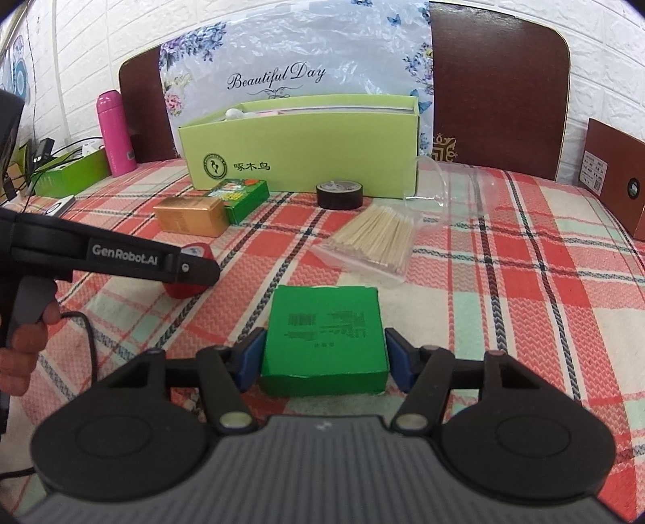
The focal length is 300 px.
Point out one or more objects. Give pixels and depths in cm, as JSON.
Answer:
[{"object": "green box", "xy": [325, 335], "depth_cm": 13.1}]

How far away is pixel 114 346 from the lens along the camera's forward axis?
16.4 cm

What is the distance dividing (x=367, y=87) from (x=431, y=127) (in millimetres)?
108

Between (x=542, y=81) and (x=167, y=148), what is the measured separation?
0.69 meters

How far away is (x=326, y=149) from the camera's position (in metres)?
0.28

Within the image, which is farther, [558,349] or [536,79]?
[536,79]

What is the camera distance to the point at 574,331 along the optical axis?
14.8 centimetres

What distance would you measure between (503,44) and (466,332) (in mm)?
389

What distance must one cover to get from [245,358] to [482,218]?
25.6 cm

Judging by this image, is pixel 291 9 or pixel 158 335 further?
pixel 291 9

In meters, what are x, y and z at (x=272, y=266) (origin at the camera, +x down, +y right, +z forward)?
(0.004, -0.038, 0.224)

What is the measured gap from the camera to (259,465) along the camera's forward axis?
43mm

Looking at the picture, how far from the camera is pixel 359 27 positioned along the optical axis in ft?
1.06

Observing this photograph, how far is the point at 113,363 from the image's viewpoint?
151mm

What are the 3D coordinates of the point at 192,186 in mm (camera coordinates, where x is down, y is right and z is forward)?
(-102, -179, 375)

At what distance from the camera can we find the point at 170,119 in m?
0.49

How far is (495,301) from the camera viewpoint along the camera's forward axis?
180mm
